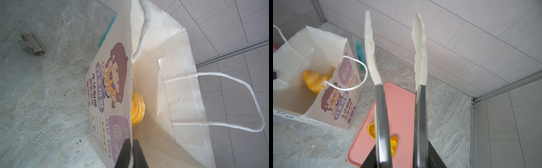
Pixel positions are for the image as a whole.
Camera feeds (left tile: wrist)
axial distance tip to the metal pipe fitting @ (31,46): 194 millimeters
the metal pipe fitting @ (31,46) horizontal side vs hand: left
